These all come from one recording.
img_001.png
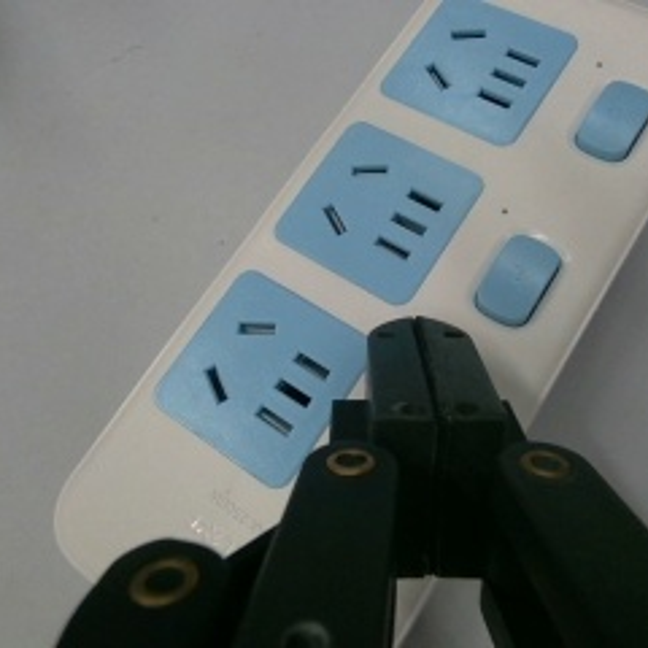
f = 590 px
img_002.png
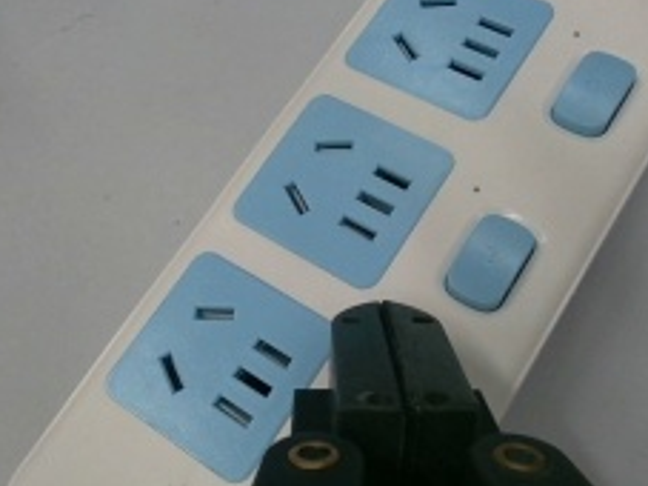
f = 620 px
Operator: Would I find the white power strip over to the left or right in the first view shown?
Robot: right
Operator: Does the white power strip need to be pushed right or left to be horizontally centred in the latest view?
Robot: left
